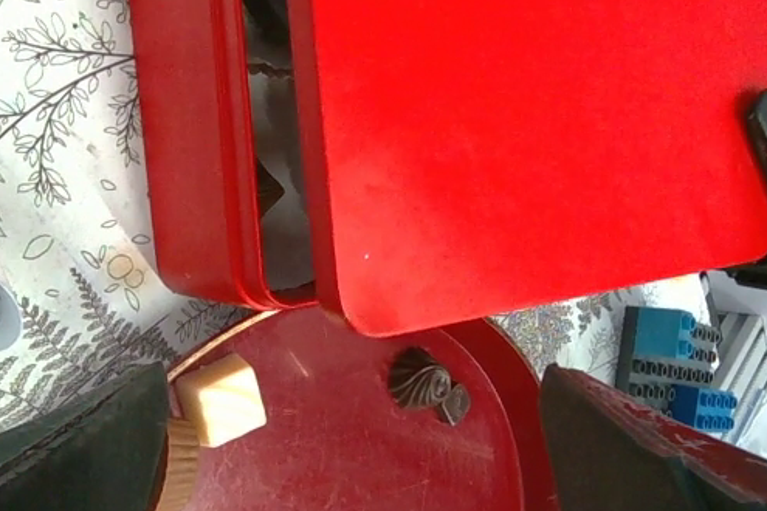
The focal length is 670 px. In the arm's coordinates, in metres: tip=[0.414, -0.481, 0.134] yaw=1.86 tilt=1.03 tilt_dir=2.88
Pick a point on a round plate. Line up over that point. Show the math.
Round plate: at (360, 497)
Going straight down, the gripper lands at: (145, 339)
Offset right in the image ≈ 0.099 m
Offset up in the image ≈ -0.080 m
Image right, in the arm's axes = (cos(yaw), sin(yaw)) = (cos(1.86), sin(1.86)) = (-0.285, 0.958)
Image up, in the arm's axes = (-sin(yaw), cos(yaw)) = (-0.958, -0.285)
Move = offset right * image right + offset up * image up = 0.099 * (-0.285, 0.958) + (-0.080) * (-0.958, -0.285) = (0.048, 0.118) m
Target = tip + move = (0.414, -0.481) + (0.048, 0.118) = (0.462, -0.363) m
Distance to move = sqrt(0.048^2 + 0.118^2) = 0.127 m
Lined up already (within 0.02 m)? 0.127 >= 0.02, so no
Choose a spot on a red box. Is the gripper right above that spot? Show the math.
Red box: at (538, 61)
Going straight down, the gripper lands at: (145, 339)
Offset right in the image ≈ 0.073 m
Offset up in the image ≈ 0.086 m
Image right, in the arm's axes = (cos(yaw), sin(yaw)) = (cos(1.86), sin(1.86)) = (-0.285, 0.958)
Image up, in the arm's axes = (-sin(yaw), cos(yaw)) = (-0.958, -0.285)
Move = offset right * image right + offset up * image up = 0.073 * (-0.285, 0.958) + 0.086 * (-0.958, -0.285) = (-0.103, 0.045) m
Target = tip + move = (0.414, -0.481) + (-0.103, 0.045) = (0.311, -0.436) m
Distance to move = sqrt((-0.103)^2 + 0.045^2) = 0.112 m
Lined up (within 0.02 m)? 0.112 >= 0.02, so no
